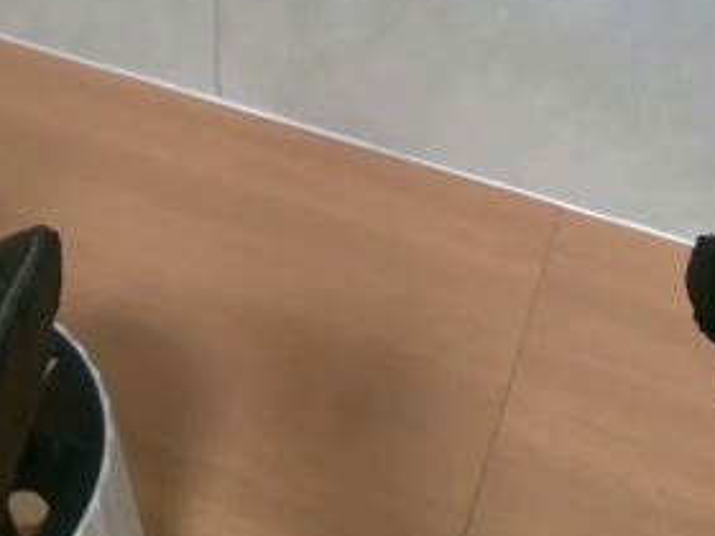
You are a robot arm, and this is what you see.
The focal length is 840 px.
Determine whether point column 455, row 52 is positioned at a distance of less than 30 centimetres from the camera.
no
For this photo, is point column 271, row 409 or point column 547, row 215 closer to the camera?
point column 271, row 409
Which is nearer to us in this shot, point column 205, row 172 or point column 409, row 340?
point column 409, row 340
